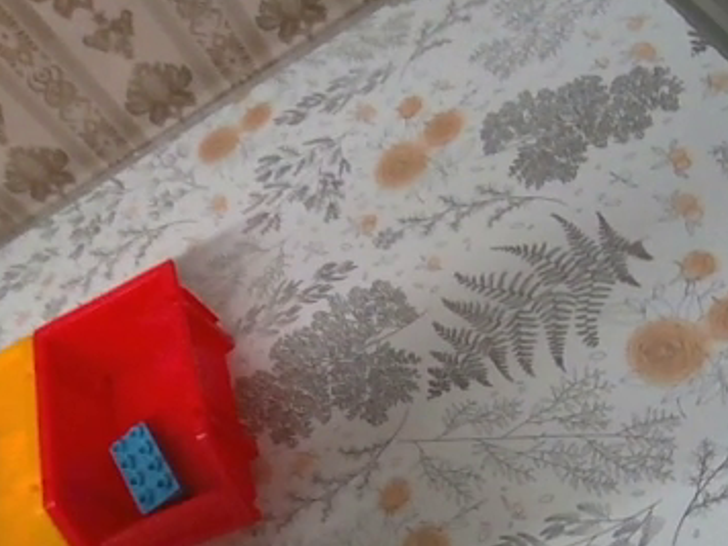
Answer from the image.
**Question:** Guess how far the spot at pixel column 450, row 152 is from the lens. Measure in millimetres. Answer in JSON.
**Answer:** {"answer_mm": 598}

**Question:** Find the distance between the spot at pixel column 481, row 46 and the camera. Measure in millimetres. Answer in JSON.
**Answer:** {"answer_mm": 642}

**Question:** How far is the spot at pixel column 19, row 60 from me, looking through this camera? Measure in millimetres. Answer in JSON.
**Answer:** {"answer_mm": 662}

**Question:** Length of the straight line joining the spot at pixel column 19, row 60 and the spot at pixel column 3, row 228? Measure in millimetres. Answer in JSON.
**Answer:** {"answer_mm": 189}

